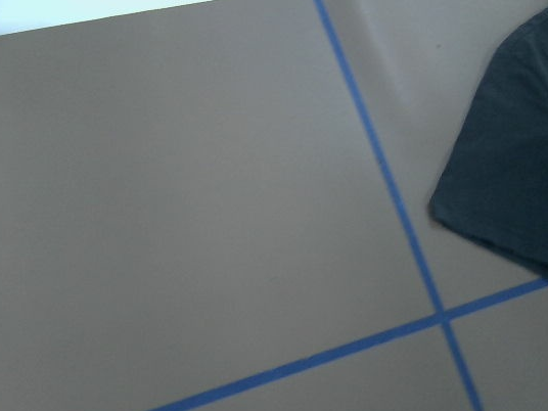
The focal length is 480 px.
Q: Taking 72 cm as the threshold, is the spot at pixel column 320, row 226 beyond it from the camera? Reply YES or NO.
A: NO.
